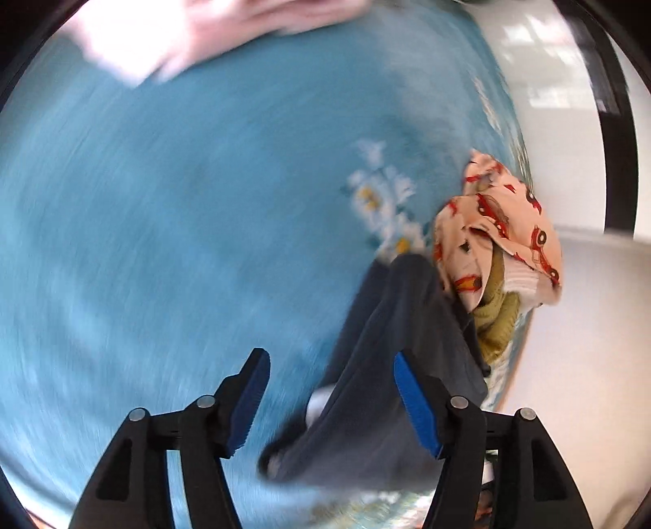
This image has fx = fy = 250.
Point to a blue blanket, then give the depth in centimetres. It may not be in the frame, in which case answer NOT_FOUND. x=162, y=243, 12.3 centimeters
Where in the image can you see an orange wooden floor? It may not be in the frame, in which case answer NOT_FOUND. NOT_FOUND
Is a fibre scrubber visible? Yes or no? No
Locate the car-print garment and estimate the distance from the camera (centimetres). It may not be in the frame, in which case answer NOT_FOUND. x=500, y=227, 25.5 centimeters
